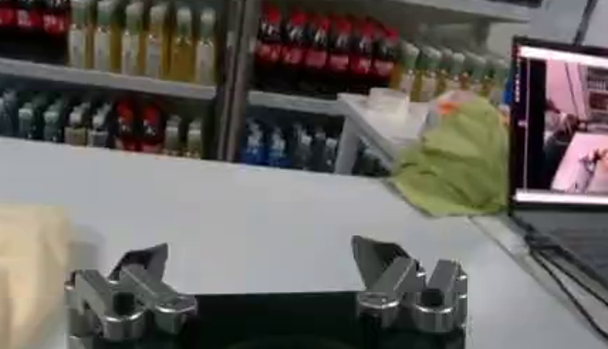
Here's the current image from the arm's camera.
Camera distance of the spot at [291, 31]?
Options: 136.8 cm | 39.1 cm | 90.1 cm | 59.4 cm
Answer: 136.8 cm
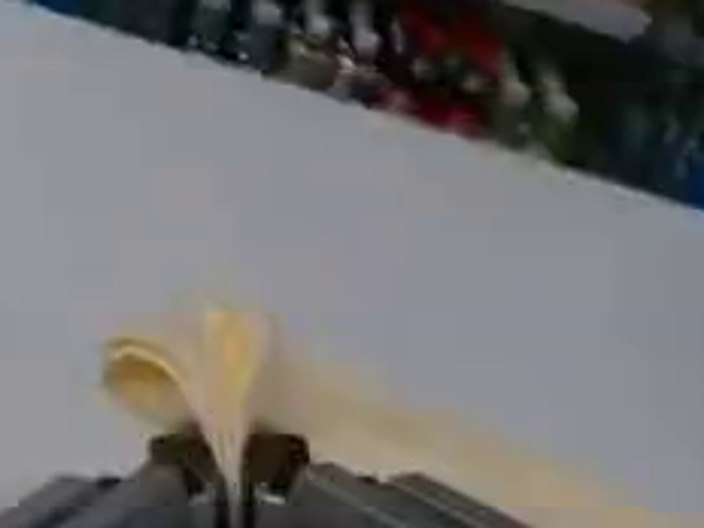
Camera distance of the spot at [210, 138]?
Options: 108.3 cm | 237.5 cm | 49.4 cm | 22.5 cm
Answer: 49.4 cm
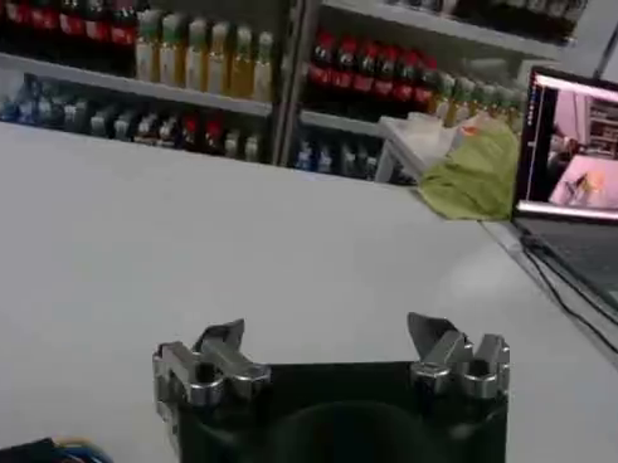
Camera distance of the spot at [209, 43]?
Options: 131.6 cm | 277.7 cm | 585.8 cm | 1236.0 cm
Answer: 131.6 cm
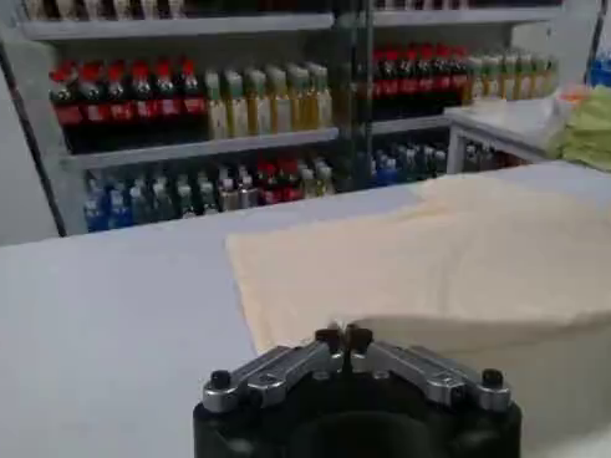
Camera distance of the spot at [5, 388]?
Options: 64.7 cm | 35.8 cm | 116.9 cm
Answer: 35.8 cm
